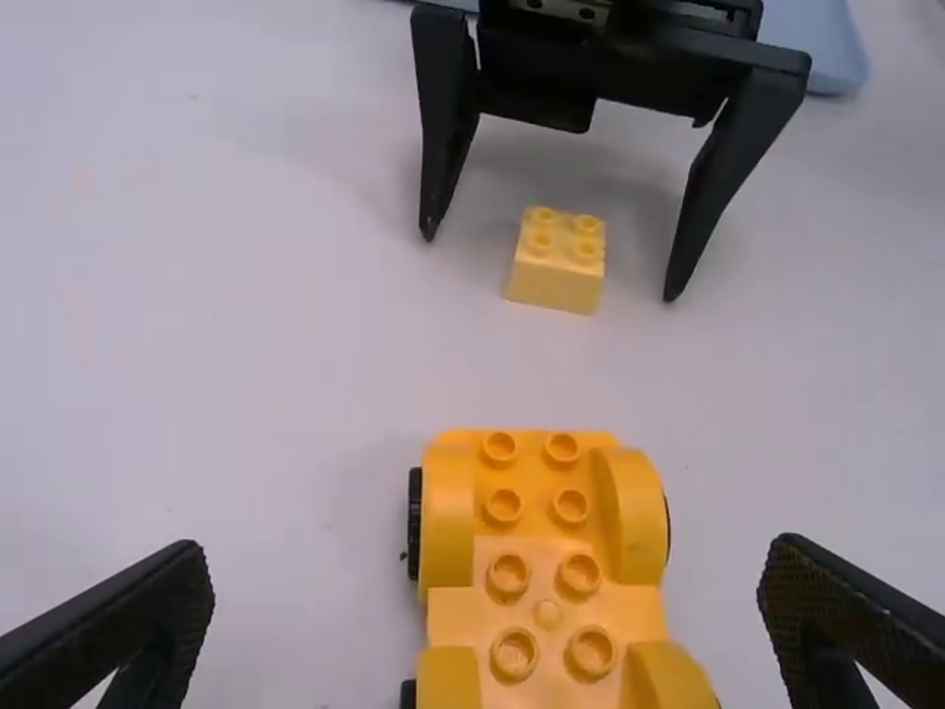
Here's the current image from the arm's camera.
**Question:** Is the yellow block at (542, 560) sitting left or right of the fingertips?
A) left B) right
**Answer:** B

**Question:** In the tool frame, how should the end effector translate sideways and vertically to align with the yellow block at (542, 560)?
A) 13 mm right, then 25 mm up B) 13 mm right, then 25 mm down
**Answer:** B

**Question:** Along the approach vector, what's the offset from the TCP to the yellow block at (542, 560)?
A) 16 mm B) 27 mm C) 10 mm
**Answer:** B

